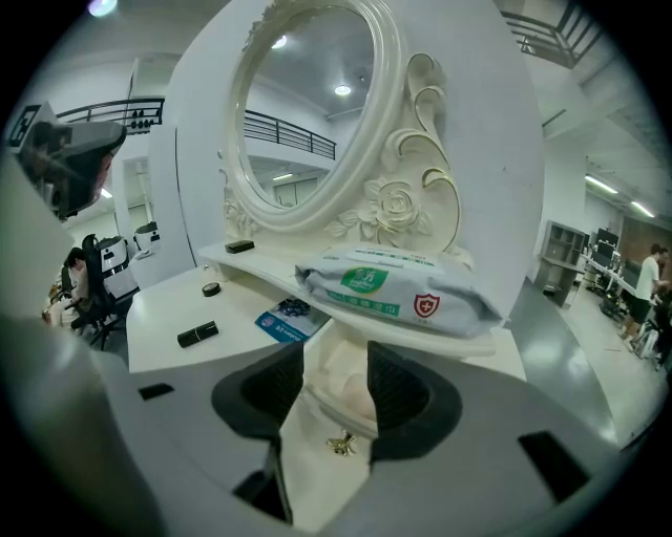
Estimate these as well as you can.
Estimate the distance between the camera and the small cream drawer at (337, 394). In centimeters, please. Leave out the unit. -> 15.4
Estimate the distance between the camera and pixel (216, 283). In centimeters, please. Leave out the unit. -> 37.6
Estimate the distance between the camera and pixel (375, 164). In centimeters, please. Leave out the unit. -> 19.9
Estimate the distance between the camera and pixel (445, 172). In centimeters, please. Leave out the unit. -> 15.7
